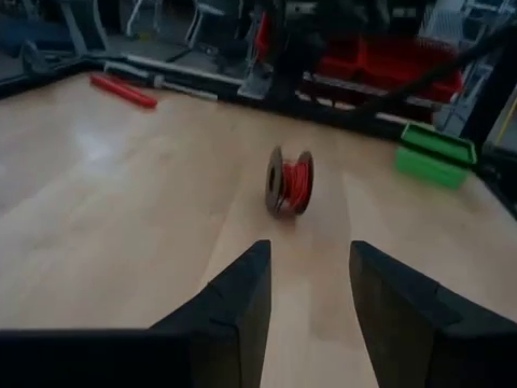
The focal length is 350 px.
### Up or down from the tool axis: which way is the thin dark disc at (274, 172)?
down

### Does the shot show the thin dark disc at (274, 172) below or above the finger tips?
above

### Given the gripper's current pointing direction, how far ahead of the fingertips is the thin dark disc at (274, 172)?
approx. 9.8 in

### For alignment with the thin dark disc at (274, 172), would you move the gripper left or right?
left

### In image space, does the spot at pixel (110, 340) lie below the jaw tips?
yes

